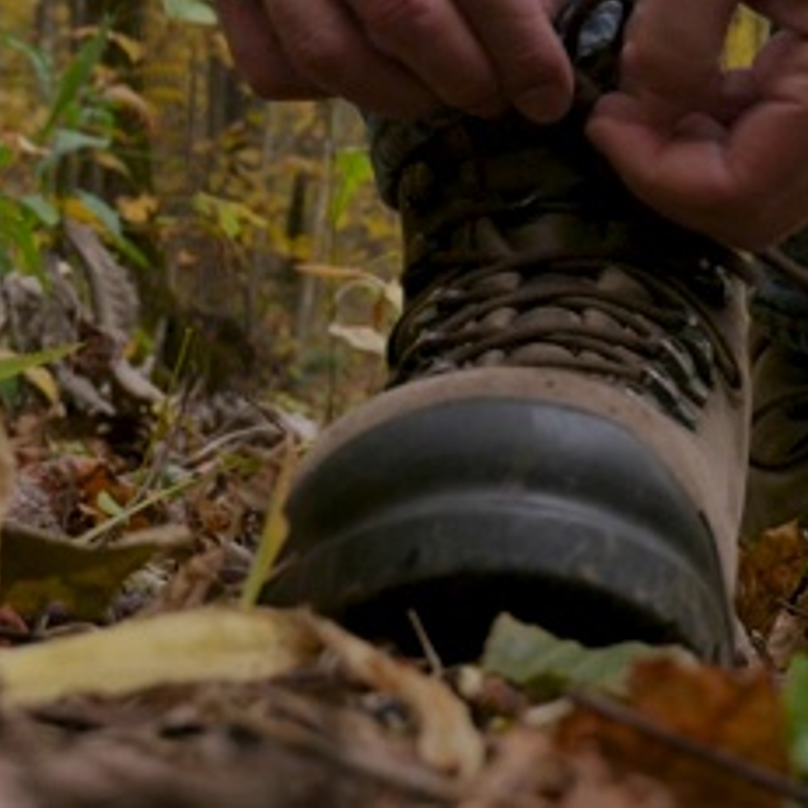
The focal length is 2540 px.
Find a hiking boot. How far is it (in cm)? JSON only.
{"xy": [533, 417], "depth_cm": 62.6}
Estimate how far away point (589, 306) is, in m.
0.701
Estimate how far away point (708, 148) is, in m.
0.682
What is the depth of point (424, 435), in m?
0.624
